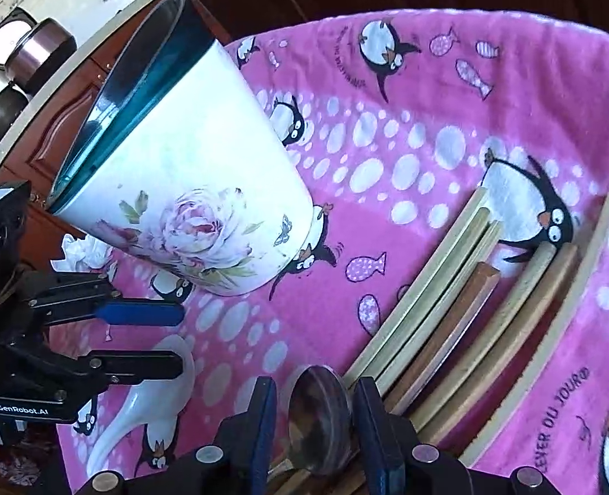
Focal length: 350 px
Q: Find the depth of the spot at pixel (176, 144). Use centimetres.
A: 12.2
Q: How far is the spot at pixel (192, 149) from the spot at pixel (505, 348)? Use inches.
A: 5.4
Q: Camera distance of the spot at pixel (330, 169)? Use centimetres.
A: 21.6
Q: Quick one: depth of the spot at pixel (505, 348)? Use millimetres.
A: 106
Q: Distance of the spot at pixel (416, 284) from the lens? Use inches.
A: 5.5
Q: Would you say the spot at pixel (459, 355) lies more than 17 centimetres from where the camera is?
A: nope
